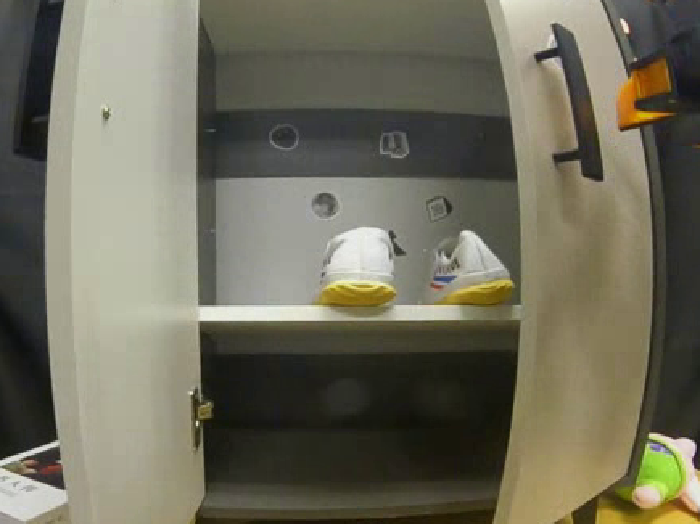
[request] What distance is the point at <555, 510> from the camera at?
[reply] I'd estimate 0.378 m.
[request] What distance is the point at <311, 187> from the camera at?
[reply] I'd estimate 0.717 m.
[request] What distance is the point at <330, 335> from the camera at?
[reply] I'd estimate 0.738 m.
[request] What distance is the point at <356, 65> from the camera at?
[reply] I'd estimate 0.719 m.
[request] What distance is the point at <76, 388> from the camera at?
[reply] I'd estimate 0.207 m.
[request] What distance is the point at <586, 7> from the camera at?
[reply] I'd estimate 0.433 m.
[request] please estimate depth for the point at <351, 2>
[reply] I'd estimate 0.575 m.
